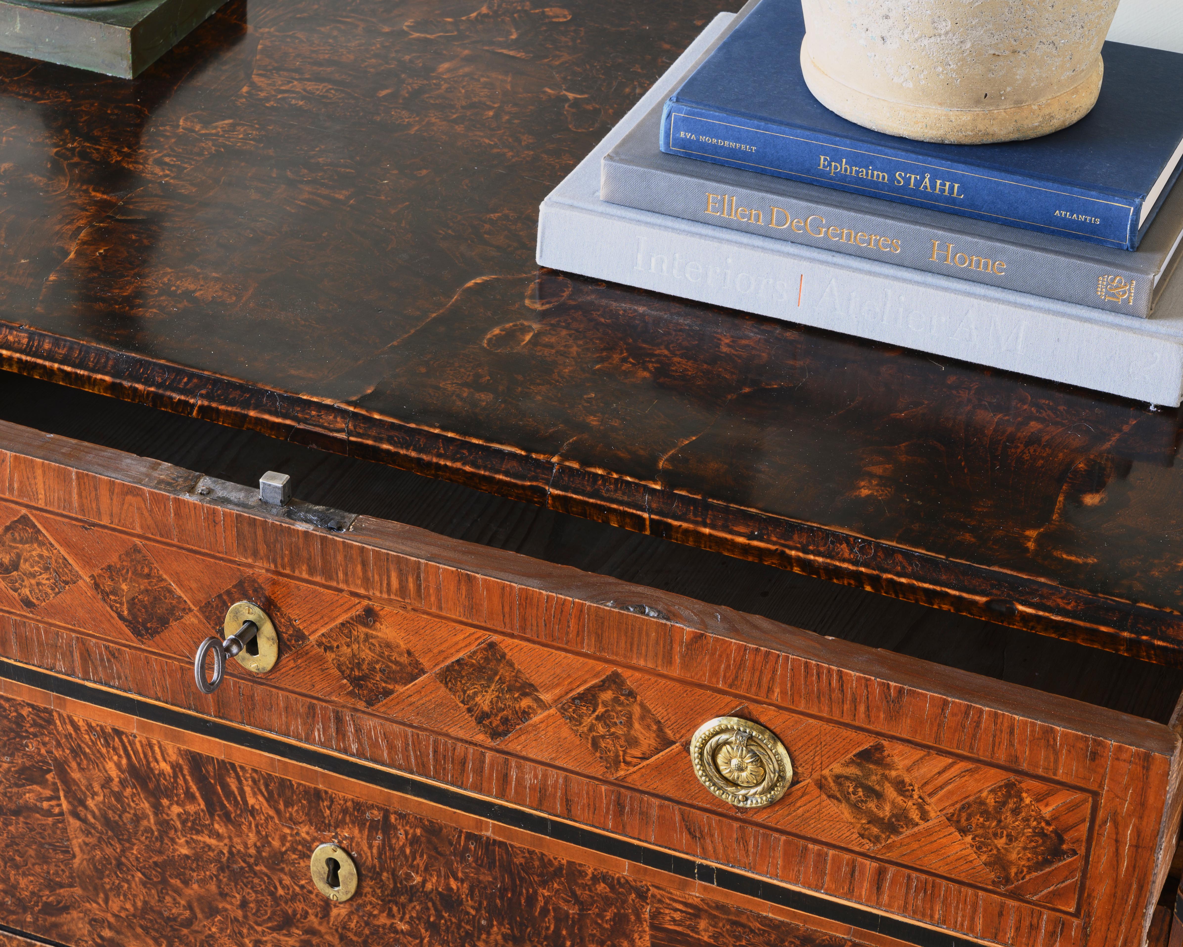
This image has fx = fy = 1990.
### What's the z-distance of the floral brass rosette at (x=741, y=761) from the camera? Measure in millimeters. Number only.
913

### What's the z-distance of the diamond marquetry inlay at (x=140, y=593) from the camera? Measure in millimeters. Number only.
988

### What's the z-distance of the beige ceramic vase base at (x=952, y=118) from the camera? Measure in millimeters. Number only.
963

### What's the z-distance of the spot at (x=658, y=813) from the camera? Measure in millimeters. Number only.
948

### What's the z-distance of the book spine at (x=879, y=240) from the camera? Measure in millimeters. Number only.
969

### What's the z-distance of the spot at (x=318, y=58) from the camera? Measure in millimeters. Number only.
1218

